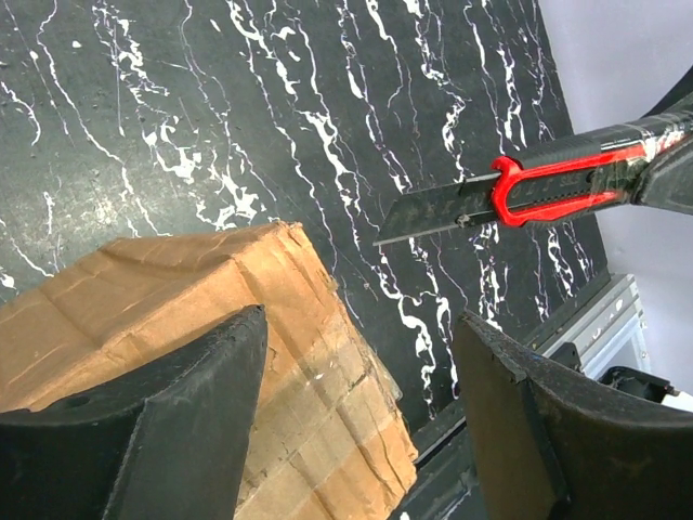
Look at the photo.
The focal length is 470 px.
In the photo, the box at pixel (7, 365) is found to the left of the gripper.
